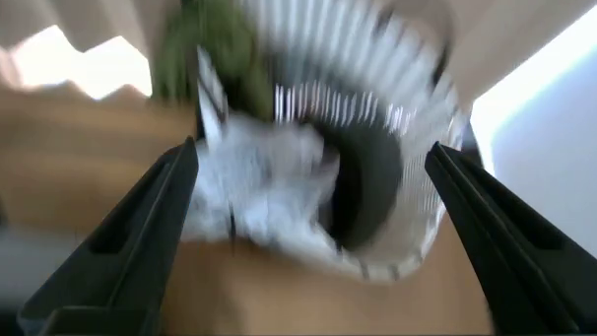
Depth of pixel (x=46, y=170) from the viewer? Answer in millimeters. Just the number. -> 711
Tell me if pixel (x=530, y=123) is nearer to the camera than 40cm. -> No
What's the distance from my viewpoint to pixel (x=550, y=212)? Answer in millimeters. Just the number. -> 716
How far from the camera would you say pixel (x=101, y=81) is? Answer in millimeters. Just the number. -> 829
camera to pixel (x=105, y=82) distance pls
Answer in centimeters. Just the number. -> 82.9
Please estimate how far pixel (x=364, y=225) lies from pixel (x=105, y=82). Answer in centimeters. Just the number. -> 75.3
